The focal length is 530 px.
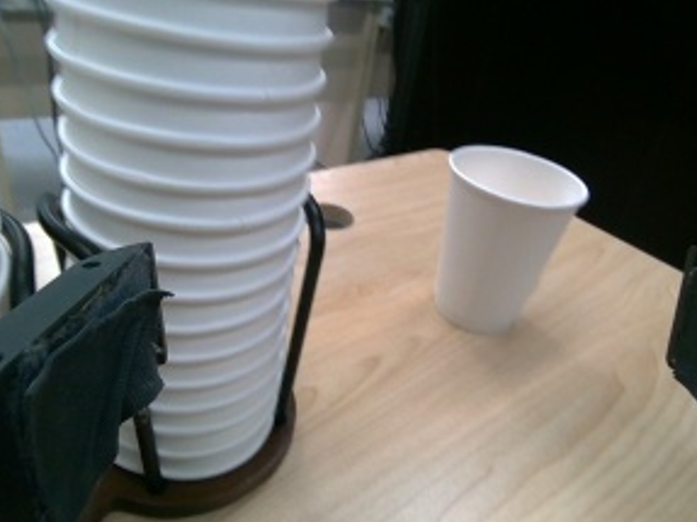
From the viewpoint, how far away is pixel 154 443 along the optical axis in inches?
8.49

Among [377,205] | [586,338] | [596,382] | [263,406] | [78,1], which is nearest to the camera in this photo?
[78,1]

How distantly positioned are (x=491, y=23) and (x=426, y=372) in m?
1.304

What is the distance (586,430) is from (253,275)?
0.754 ft

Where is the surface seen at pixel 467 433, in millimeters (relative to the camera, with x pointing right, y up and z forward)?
(67, -96, 293)

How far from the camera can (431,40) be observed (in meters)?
1.490

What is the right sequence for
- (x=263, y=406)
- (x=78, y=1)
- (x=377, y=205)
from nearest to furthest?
(x=78, y=1)
(x=263, y=406)
(x=377, y=205)

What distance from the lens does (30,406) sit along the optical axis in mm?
62

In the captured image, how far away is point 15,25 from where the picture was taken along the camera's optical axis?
1.252 m

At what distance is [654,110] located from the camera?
42.63 inches

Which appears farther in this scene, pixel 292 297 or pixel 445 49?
pixel 445 49

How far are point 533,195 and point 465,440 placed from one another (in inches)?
6.80

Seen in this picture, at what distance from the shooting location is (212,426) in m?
0.220

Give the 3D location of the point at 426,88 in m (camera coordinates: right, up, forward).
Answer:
(0.233, 0.515, 1.561)

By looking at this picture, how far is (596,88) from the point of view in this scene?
118.2 centimetres

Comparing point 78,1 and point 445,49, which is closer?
point 78,1

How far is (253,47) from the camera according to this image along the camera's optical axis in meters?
0.143

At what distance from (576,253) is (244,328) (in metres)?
0.386

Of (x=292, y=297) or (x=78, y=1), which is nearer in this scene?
(x=78, y=1)

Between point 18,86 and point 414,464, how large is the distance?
1.467 m

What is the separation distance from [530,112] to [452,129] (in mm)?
278

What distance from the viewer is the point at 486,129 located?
1474 mm

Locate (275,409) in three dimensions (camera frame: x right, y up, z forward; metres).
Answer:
(-0.035, -0.072, 0.260)
